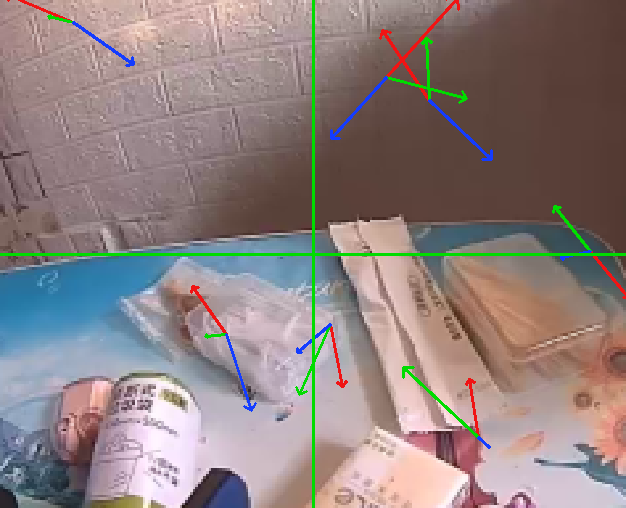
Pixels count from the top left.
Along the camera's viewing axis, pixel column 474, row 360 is 0.26m out.
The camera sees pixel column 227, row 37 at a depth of 0.68m.
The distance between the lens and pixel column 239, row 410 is 0.27m.
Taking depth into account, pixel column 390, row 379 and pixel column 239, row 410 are 0.08m apart.
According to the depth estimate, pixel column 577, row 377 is 0.24m from the camera.
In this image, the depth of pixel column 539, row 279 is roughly 0.26m.
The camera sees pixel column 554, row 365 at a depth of 0.25m.
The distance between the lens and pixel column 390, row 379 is 0.25m.
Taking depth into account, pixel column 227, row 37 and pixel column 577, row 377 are 0.62m apart.
